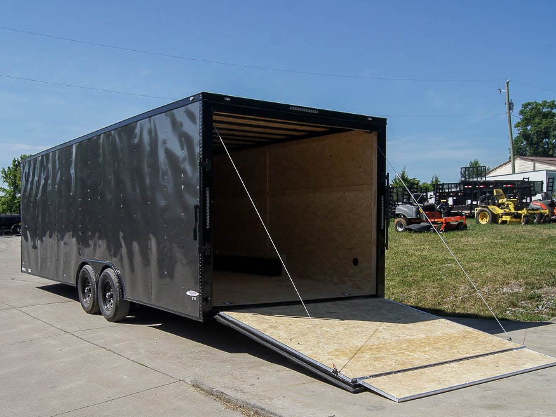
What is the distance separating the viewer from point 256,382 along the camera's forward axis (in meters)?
5.81

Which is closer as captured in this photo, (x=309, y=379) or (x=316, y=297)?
(x=309, y=379)

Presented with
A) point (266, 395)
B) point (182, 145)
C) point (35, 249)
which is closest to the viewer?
point (266, 395)

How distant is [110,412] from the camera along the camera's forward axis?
5.08 metres

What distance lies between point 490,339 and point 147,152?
5.25 metres

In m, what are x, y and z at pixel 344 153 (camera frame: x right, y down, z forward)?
(1.14, -0.94, 9.36)

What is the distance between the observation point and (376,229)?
28.6ft

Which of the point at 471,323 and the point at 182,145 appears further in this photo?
the point at 471,323

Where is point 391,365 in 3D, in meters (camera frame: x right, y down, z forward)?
(1.18, 1.65, 5.70)

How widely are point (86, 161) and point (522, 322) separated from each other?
812 centimetres

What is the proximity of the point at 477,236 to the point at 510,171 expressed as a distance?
1609 inches

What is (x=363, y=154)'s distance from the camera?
29.5 ft

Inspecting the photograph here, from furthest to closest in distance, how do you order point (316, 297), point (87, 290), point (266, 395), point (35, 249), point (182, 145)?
point (35, 249) → point (87, 290) → point (316, 297) → point (182, 145) → point (266, 395)

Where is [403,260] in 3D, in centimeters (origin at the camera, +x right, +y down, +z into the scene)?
(353, 146, 1535)

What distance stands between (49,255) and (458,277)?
357 inches

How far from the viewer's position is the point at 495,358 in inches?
247

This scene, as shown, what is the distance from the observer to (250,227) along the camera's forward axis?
1218 cm

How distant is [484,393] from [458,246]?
39.7ft

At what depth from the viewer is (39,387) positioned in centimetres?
588

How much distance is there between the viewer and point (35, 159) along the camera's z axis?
12008 mm

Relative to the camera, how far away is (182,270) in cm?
702

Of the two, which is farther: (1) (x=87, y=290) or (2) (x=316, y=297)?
(1) (x=87, y=290)

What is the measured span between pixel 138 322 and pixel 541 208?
23.5 metres
